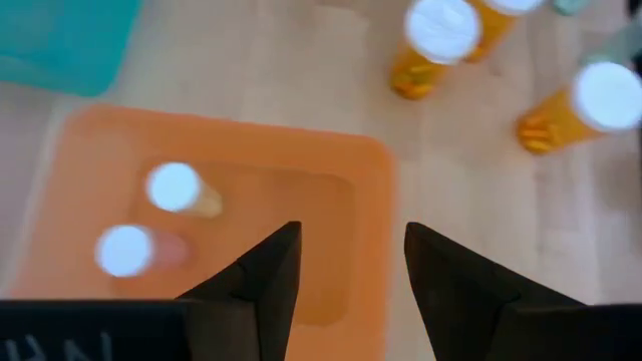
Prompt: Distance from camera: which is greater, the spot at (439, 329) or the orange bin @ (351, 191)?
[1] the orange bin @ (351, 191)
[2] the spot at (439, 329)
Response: [1] the orange bin @ (351, 191)

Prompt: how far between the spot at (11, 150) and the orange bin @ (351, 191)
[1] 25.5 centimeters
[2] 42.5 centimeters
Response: [1] 25.5 centimeters

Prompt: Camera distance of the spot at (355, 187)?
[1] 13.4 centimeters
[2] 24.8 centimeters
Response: [2] 24.8 centimeters

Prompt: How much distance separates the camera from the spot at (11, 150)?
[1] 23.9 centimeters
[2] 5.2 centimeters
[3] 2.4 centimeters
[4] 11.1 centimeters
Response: [1] 23.9 centimeters

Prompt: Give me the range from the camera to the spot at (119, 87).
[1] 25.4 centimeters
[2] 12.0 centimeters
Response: [1] 25.4 centimeters

